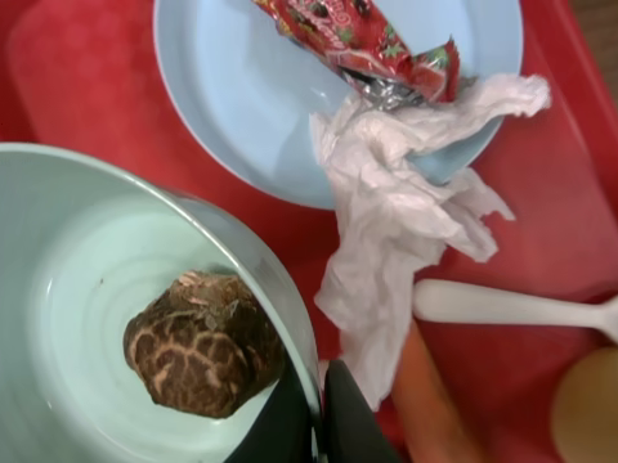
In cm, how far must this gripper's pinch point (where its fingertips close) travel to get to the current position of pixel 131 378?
6.6

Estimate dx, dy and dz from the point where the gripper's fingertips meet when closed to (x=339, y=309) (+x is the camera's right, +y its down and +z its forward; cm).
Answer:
(1.0, -0.3, 6.9)

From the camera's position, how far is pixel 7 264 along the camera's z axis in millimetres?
119

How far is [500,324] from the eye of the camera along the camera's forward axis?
0.729 feet

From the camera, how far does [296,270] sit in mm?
218

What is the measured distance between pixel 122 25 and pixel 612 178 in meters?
0.278

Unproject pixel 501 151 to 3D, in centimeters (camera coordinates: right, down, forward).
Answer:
(10.7, -4.5, 22.8)

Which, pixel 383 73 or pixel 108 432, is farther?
pixel 383 73

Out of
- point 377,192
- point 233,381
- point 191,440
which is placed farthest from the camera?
point 377,192

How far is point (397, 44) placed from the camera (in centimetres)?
20.8

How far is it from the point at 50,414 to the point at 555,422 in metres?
0.234

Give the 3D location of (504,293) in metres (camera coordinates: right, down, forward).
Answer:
(0.103, 0.033, 0.217)

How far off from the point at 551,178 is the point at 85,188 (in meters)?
0.228

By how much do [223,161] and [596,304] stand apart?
0.708ft

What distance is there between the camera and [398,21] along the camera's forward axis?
0.732ft

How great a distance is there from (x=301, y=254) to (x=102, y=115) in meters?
0.125

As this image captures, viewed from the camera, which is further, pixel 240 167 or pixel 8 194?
pixel 240 167

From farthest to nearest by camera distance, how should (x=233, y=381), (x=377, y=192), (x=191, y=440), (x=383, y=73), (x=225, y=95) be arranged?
(x=225, y=95) > (x=383, y=73) > (x=377, y=192) > (x=191, y=440) > (x=233, y=381)

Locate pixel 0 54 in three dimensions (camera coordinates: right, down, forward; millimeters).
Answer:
(-155, -89, 213)

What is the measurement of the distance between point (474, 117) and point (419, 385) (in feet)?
0.420

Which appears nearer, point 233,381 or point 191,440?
point 233,381

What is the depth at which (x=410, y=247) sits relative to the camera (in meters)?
0.183

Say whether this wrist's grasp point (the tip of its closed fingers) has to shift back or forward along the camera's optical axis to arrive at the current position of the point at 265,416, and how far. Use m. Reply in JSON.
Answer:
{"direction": "back", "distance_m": 0.028}

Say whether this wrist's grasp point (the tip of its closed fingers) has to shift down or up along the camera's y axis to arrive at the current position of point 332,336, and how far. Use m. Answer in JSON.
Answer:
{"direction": "down", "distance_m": 0.020}

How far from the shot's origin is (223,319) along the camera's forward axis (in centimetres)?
10.9

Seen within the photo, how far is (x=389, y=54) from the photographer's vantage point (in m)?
0.204

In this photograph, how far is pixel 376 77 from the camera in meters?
0.195
